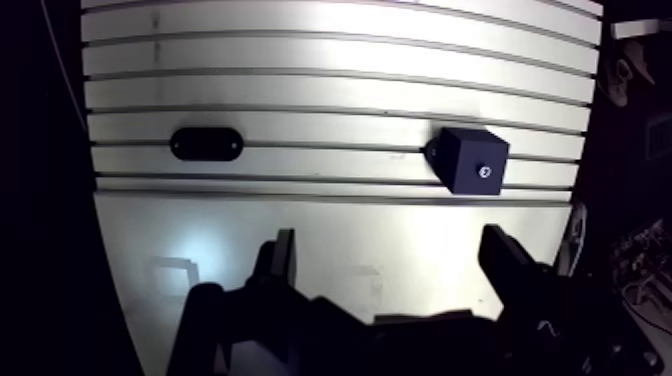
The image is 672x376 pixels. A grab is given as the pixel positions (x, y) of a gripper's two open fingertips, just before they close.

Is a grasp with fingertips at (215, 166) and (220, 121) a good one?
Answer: Yes

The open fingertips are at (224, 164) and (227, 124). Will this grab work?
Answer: Yes

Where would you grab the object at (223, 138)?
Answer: [[202, 123], [204, 167]]

